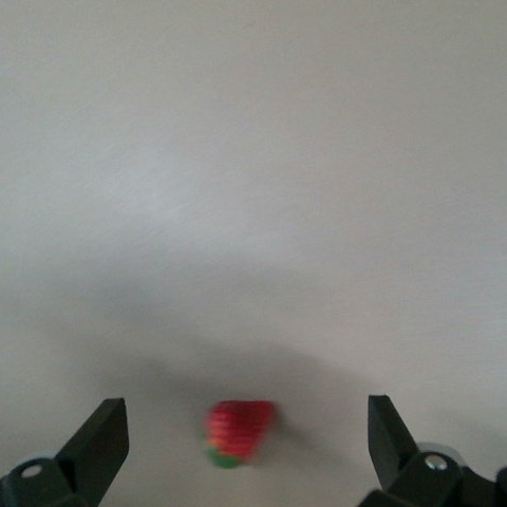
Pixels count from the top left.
Input: how far is the small red strawberry in front of gripper along the direction its pointing
a: 1.9 centimeters b: 6.7 centimeters c: 1.0 centimeters d: 3.5 centimeters
Output: d
Input: what's the in-plane offset to the small red strawberry from the tool tip's line
a: 0.8 centimeters left, 2.9 centimeters up b: 0.8 centimeters left, 2.9 centimeters down
Output: b
